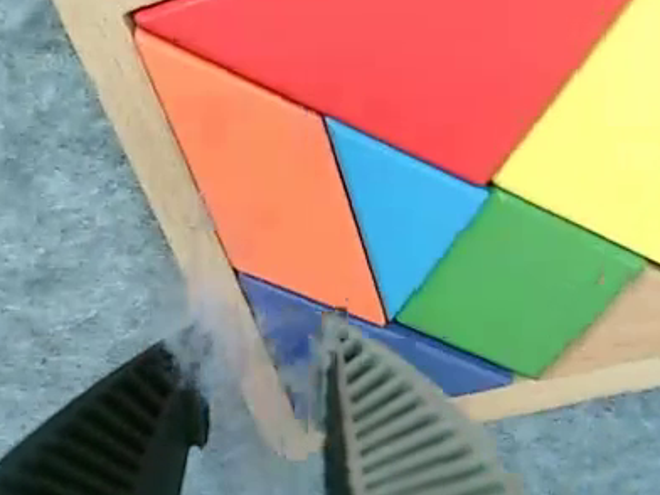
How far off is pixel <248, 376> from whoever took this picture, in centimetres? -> approx. 16.5 cm
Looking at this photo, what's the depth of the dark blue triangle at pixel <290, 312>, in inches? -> approx. 6.1 in
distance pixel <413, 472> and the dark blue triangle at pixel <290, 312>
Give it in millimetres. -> approx. 64 mm
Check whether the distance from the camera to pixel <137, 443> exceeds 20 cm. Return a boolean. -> false
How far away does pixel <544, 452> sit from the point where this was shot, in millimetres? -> approx. 193 mm
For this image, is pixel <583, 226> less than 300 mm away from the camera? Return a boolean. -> true
